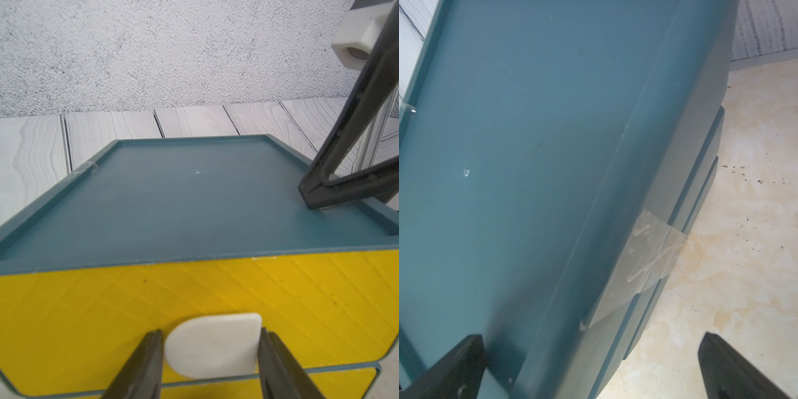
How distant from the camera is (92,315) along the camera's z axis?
0.271 ft

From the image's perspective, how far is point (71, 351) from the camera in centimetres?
8.8

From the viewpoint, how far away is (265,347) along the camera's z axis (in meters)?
0.079

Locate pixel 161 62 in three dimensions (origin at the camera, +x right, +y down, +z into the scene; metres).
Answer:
(-0.057, -0.192, 0.349)

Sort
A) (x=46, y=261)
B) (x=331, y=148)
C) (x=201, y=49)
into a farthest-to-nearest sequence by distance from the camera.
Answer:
(x=201, y=49)
(x=331, y=148)
(x=46, y=261)

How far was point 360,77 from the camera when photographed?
90mm

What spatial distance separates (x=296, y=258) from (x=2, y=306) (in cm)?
10.6

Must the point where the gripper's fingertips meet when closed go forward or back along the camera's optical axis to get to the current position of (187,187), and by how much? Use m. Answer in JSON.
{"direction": "forward", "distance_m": 0.050}

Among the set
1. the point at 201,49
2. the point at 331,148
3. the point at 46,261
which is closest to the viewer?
the point at 46,261

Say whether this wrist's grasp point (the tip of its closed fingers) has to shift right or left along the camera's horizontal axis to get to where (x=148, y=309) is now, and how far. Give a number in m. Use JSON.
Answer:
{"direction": "left", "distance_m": 0.021}

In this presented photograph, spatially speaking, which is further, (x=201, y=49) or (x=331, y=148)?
(x=201, y=49)

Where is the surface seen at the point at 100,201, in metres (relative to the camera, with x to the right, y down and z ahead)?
(-0.057, 0.002, 0.131)

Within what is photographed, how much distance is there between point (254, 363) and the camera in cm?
8.9

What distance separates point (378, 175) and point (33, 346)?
0.475ft

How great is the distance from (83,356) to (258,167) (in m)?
0.148

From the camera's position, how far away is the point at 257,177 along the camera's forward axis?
153 mm

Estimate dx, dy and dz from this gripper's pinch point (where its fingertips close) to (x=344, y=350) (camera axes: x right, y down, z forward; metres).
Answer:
(0.067, 0.012, 0.009)

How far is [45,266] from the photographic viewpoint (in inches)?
2.99

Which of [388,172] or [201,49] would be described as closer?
[388,172]

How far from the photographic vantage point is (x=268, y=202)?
119mm

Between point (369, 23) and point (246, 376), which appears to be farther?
point (246, 376)

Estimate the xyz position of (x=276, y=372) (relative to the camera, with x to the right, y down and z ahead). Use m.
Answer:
(0.024, 0.051, 0.067)

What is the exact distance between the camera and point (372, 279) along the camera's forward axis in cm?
8.7

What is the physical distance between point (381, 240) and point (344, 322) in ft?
0.124

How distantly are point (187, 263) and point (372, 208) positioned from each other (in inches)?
3.59

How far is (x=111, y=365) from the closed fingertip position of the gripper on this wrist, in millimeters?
41

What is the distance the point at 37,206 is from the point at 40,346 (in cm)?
6.2
